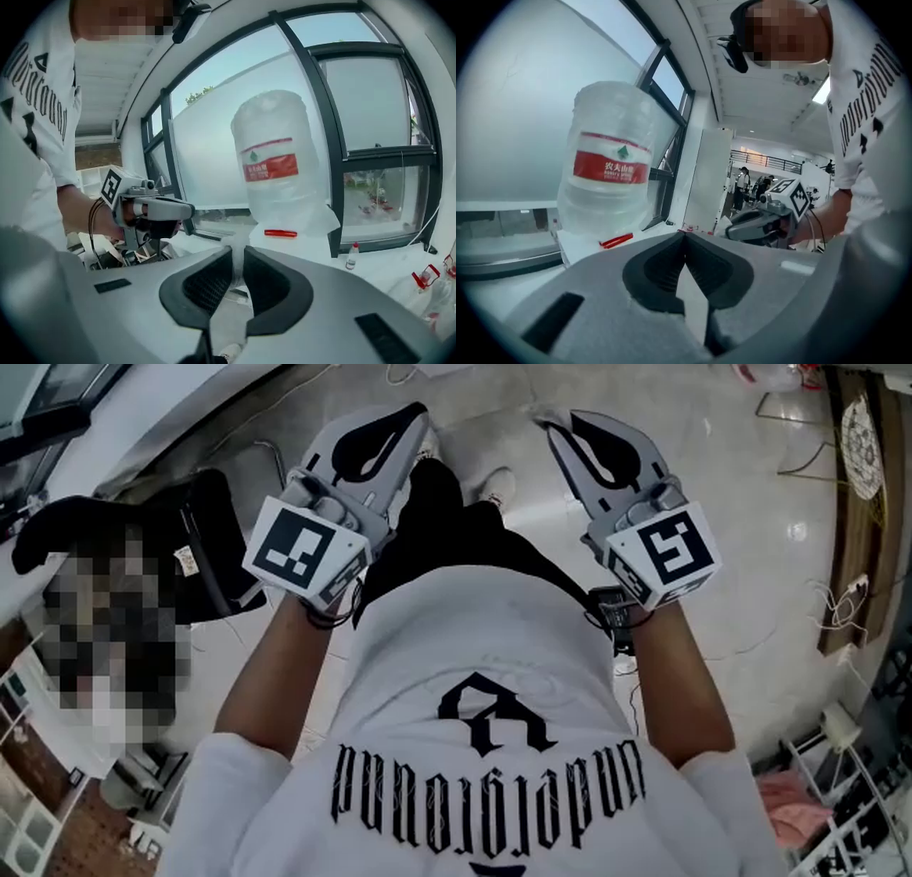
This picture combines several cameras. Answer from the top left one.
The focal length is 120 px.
the depth at point x=148, y=127 in m? 2.01 m
From the viewpoint of this shot, is point x=253, y=143 under 0.2 m away? Reply YES or NO. NO
Estimate depth: point x=292, y=166. [m] 0.27 m
What's the z-distance of point x=209, y=169 from the camera in m? 1.25 m
distance from camera to point x=194, y=236 in m? 1.56 m
Tell me if point x=138, y=142 is nearer to the camera than 4.2 m. Reply YES or NO. YES
Distance between point x=138, y=142 and point x=169, y=185 please
[m] 1.21 m
Is point x=169, y=185 at less than 4 m from the camera? Reply YES or NO. YES
